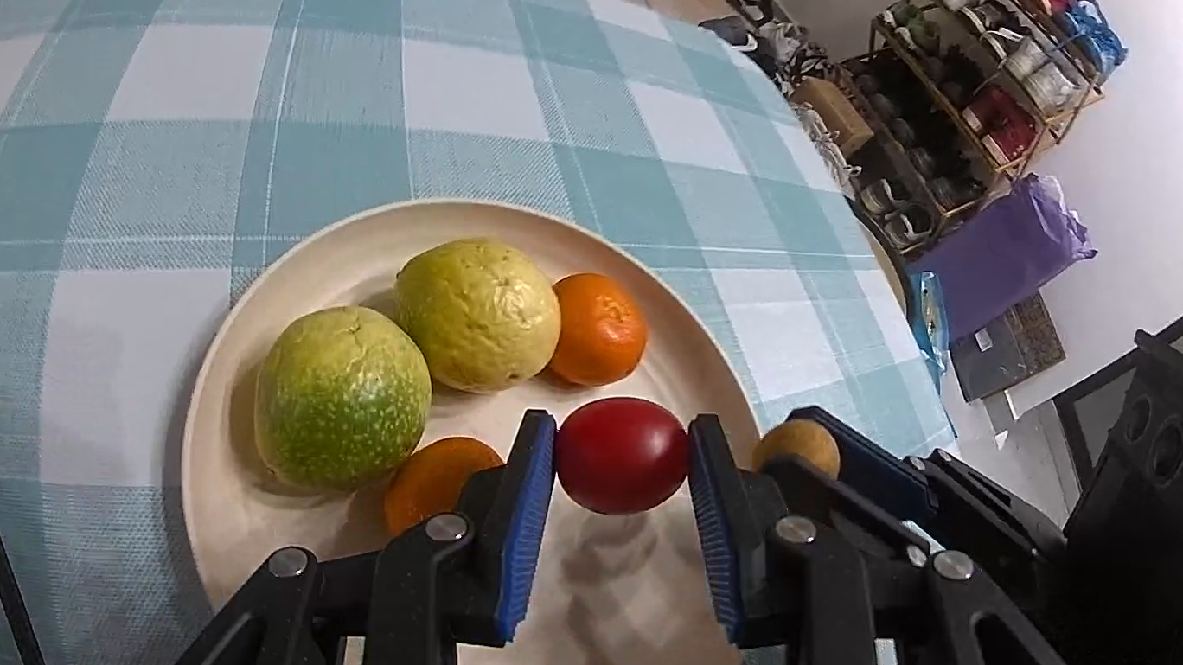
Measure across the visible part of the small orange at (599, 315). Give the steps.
Actual size ≈ 4.5 cm
Endpoints: (591, 387), (605, 275)
Size in pixels = √((605 − 591)² + (387 − 275)²) = 113 px
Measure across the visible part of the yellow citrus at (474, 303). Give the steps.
Actual size ≈ 5.2 cm
Endpoints: (445, 243), (515, 384)
Size in pixels = √((515 − 445)² + (384 − 243)²) = 157 px
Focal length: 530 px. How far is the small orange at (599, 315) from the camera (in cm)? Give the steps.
Depth = focal length × actual size ÷ size in pixels = 530 × 4.5 ÷ 113 = 21.1 cm
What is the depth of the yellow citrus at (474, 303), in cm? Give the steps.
Depth = focal length × actual size ÷ size in pixels = 530 × 5.2 ÷ 157 = 17.6 cm
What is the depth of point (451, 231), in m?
0.21
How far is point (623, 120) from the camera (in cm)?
35.2
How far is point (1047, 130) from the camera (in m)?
1.31
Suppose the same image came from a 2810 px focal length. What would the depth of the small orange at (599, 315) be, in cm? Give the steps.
Depth = focal length × actual size ÷ size in pixels = 2810 × 4.5 ÷ 113 = 111.9 cm
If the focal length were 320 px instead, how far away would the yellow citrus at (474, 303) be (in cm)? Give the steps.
Depth = focal length × actual size ÷ size in pixels = 320 × 5.2 ÷ 157 = 10.6 cm
